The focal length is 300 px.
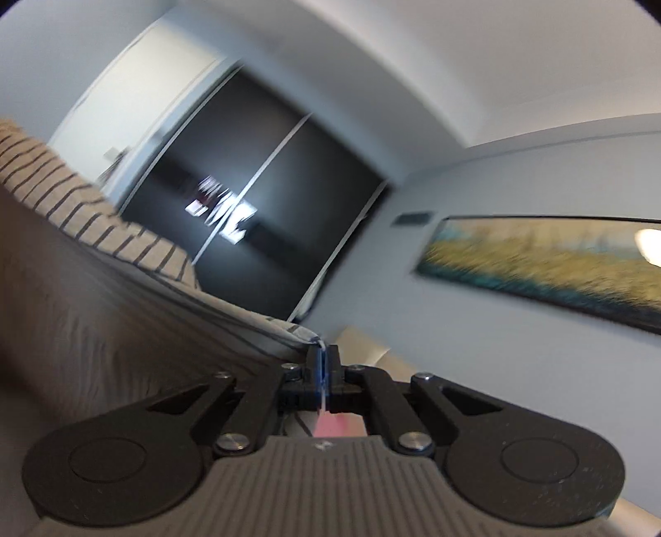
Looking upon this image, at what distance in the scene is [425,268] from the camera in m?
1.69

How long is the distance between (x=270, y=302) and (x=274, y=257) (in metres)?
0.37

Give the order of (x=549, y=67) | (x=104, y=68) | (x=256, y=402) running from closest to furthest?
(x=256, y=402) → (x=549, y=67) → (x=104, y=68)

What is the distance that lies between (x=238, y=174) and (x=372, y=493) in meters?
2.43

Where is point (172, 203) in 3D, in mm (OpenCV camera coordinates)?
(-1167, -577, 2100)

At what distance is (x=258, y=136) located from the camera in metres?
2.21

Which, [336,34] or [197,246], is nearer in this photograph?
[336,34]

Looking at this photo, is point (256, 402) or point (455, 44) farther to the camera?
point (455, 44)

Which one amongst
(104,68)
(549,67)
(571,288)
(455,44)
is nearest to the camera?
(571,288)

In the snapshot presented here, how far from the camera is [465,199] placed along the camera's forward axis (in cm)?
172.1

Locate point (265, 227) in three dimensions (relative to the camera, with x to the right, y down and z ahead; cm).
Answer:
(-47.1, -40.1, 236.2)

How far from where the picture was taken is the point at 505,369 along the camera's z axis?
0.96 m

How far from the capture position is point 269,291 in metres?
2.44

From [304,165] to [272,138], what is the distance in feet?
1.11

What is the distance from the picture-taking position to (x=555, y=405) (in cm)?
72.5

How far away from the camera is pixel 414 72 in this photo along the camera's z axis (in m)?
1.54

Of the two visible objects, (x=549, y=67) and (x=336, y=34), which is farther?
(x=336, y=34)

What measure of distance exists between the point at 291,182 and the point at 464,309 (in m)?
1.66

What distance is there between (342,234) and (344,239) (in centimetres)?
4.9

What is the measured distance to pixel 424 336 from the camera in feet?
4.62

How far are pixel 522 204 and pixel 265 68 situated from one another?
2.10 m

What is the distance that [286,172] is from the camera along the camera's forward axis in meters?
2.33

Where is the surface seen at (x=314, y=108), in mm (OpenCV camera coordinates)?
(-100, -1404, 2268)
